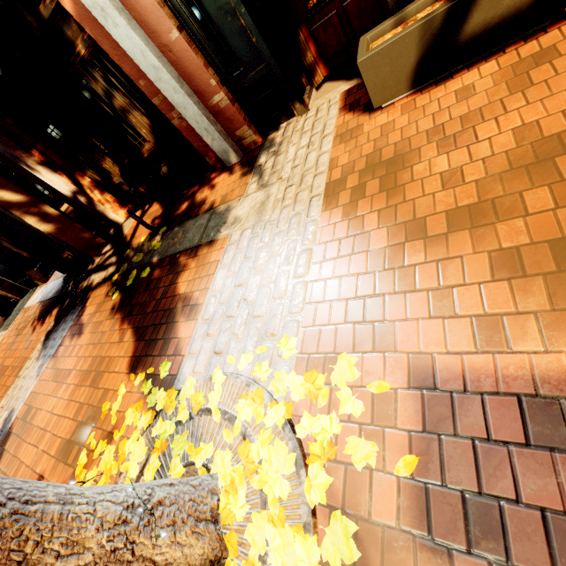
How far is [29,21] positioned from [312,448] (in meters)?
5.98

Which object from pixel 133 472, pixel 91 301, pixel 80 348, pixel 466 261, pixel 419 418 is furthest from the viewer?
pixel 91 301

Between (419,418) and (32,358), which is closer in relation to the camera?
(419,418)

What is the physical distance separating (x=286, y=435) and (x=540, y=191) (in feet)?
6.75

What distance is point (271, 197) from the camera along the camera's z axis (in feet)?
10.9

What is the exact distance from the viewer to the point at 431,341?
1.54 m

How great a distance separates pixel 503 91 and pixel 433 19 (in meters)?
0.83

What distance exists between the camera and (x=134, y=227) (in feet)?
20.1

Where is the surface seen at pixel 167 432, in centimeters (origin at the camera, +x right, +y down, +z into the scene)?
(-93, 121, 229)

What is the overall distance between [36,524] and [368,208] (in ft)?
8.52

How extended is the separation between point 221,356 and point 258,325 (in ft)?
1.40

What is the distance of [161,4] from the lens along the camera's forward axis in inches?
128

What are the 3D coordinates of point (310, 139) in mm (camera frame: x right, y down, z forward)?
(347, -1788, 3521)

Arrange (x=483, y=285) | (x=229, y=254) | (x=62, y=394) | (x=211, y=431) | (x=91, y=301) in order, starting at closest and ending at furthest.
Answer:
(x=483, y=285) → (x=211, y=431) → (x=229, y=254) → (x=62, y=394) → (x=91, y=301)

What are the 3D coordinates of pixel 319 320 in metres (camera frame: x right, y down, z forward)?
(0.26, 0.27, 2.04)

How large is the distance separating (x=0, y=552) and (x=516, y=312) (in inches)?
91.7

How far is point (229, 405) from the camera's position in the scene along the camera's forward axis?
207cm

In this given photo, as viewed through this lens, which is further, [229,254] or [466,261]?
[229,254]

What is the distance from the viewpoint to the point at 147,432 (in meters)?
2.43

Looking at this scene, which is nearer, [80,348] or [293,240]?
[293,240]

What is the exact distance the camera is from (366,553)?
1.25 m

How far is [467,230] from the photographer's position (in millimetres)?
1759

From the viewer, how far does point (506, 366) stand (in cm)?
131
